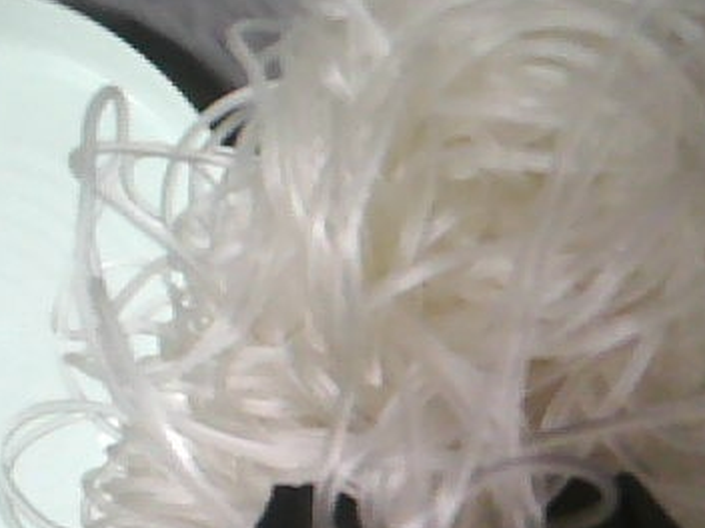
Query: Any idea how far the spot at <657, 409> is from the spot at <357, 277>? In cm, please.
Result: 3.3
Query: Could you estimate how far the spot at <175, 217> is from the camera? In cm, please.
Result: 25.1
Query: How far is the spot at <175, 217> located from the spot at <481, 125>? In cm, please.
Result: 15.8
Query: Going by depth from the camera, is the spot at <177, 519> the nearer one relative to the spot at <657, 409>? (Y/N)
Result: N
